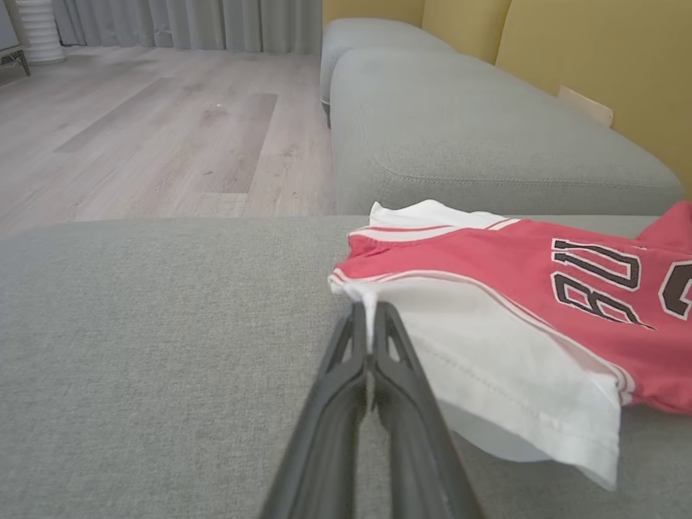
1. Where in the image do you see a yellow backrest, and how far from the camera (in cm)? If something is missing from the image, reply "can't see it".
[683, 86], 63.9 cm
2. Is it the spot at [365, 71] or the spot at [286, 368] that's closer to the camera?
the spot at [286, 368]
